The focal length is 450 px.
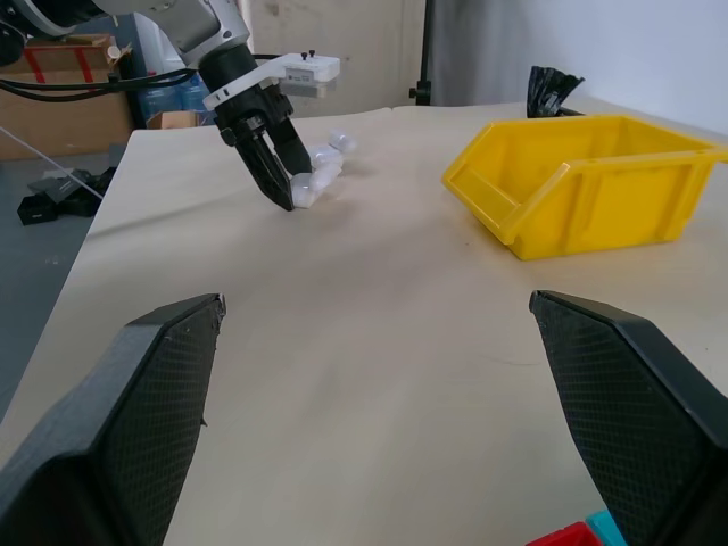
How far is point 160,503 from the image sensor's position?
2.68 inches

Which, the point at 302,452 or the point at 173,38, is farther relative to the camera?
the point at 173,38

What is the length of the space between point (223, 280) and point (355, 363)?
12.9 centimetres

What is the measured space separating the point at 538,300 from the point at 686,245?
352 millimetres

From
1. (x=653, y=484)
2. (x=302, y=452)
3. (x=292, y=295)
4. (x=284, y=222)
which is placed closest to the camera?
(x=653, y=484)

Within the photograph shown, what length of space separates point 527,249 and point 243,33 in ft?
0.92

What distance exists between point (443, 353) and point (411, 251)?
119 mm

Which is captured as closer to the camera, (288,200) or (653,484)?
(653,484)

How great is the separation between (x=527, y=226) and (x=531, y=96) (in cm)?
48.5

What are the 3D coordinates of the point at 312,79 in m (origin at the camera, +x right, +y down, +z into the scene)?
(-0.039, -0.161, 0.377)

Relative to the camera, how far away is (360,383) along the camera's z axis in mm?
237

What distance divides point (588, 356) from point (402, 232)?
0.31 metres

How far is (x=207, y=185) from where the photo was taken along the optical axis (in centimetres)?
47.7

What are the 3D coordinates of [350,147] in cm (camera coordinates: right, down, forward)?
(-0.8, -14.0, 51.0)

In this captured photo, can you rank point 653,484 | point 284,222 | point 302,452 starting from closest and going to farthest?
point 653,484
point 302,452
point 284,222

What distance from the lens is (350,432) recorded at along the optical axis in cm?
21.1

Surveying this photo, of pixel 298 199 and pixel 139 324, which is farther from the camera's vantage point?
pixel 298 199

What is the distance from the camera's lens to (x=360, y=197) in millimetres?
450

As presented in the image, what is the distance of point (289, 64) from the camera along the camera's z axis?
0.38m

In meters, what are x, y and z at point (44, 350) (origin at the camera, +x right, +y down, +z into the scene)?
(-0.185, 0.047, 0.262)

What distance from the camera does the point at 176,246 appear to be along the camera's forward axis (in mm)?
367

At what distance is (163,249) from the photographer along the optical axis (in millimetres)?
363

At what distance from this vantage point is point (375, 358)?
0.832 ft
